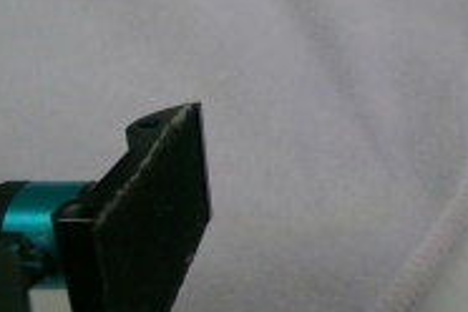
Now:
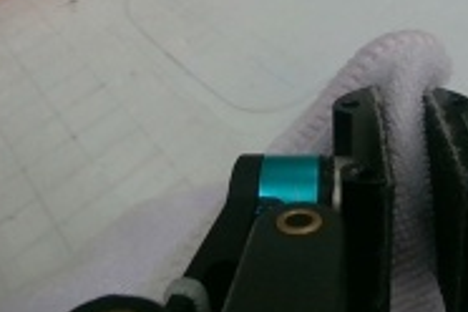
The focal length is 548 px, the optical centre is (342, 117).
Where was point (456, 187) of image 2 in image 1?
on the gripper
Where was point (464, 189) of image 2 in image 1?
on the gripper
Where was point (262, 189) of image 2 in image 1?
on the gripper
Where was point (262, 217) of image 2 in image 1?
on the gripper
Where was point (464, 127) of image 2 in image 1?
on the gripper
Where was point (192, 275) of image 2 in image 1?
on the gripper
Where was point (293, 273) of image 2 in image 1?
on the gripper
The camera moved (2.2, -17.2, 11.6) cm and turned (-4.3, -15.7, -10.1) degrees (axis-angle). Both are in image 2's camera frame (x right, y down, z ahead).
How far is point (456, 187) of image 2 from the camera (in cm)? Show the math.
In image 1: it moves with the camera, so can't triangulate
Depth by eye ~ 8.2 cm
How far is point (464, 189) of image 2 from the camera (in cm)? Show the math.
In image 1: it moves with the camera, so can't triangulate
Depth by eye ~ 7.8 cm
